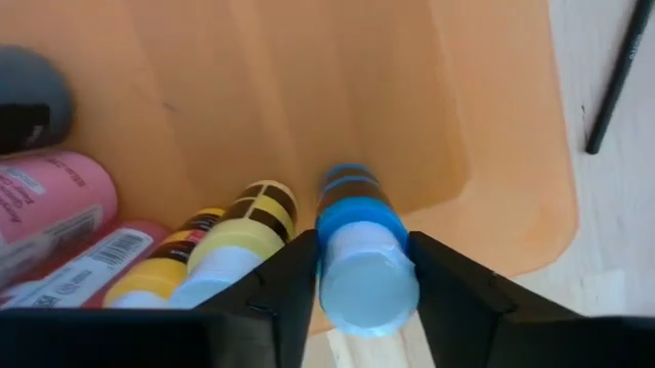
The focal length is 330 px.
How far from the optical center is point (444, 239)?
7.63 inches

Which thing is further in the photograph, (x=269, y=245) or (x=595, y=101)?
(x=595, y=101)

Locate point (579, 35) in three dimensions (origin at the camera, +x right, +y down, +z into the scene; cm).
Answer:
(12.6, -7.7, 16.6)

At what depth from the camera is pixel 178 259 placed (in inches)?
4.91

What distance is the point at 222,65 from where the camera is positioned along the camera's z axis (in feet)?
0.543

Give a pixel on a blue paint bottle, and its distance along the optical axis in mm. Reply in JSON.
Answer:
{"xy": [357, 240], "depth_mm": 95}

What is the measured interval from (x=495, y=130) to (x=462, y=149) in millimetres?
20

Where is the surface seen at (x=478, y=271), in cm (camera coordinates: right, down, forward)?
(3.4, 1.9, 7.5)

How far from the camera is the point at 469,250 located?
19.6cm

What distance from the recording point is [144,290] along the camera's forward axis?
10.9cm

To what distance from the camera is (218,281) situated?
0.088 meters

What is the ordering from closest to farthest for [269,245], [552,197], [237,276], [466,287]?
[466,287] → [237,276] → [269,245] → [552,197]

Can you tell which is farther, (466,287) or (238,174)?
(238,174)

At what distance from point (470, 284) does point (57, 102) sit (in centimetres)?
19.2

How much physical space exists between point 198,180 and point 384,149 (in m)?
0.103

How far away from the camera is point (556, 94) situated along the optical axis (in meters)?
0.173

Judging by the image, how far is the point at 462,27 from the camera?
0.164 m

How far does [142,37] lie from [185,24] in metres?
0.022
